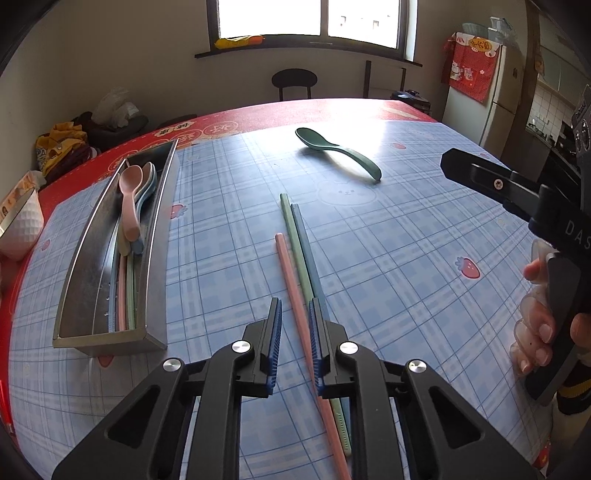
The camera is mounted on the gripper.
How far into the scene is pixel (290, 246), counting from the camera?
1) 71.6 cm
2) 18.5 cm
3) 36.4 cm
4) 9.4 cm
2
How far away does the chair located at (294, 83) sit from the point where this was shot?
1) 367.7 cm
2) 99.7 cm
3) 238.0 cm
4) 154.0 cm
2
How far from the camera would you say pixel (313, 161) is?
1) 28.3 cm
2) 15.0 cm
1
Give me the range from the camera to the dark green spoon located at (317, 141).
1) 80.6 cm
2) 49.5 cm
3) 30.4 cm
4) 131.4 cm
3
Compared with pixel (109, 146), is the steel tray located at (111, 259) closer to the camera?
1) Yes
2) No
1
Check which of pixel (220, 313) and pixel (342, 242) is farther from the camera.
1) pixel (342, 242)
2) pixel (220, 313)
1
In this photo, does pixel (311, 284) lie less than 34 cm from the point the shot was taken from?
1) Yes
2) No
1
